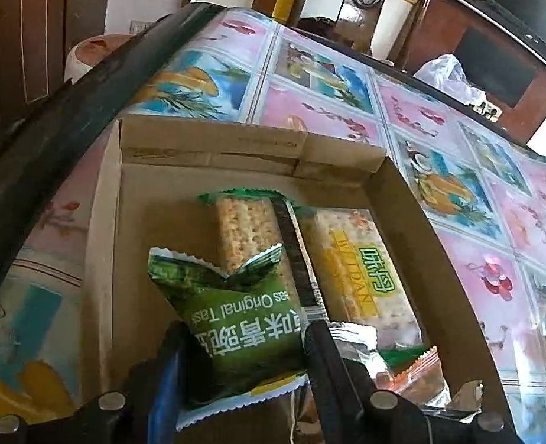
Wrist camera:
<question>What depth does the camera see the spot at pixel column 401, row 276 at, in m? Use a full sentence.</question>
<answer>The spot at pixel column 401, row 276 sits 0.243 metres from the camera.</answer>
<question>whats closer to the camera the spot at pixel column 224, row 45 or the spot at pixel column 257, row 29
Use a full sentence.</question>
<answer>Between the spot at pixel column 224, row 45 and the spot at pixel column 257, row 29, the one more in the foreground is the spot at pixel column 224, row 45.</answer>
<question>Where along the depth axis is the spot at pixel column 435, row 122, counting from the camera, in m? Use a full sentence.</question>
<answer>From the viewpoint of this photo, the spot at pixel column 435, row 122 is 0.471 metres away.</answer>
